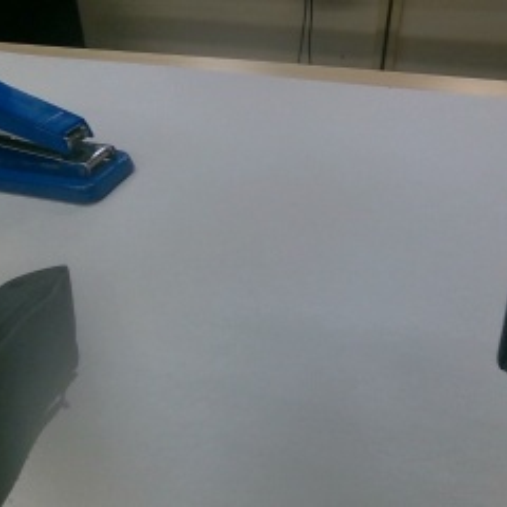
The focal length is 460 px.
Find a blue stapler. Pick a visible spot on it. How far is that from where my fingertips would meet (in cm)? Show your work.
Where the fingertips would meet: at (280, 279), depth ~ 11.2 cm
Blue stapler: at (20, 148), depth ~ 27.2 cm
Ahead = object depth - fingertip depth = 27.2 - 11.2 = 16.0 cm
Right of the fingertips ~ -14.2 cm
Down from the fingertips ~ -6.8 cm
Straight-line distance = sqrt(ahead**2 + right**2 + down**2) = sqrt(16.0**2 + (-14.2)**2 + (-6.8)**2) = 22.4 cm
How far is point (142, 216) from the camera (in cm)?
25.0
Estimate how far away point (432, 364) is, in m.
0.167
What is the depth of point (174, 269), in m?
0.215
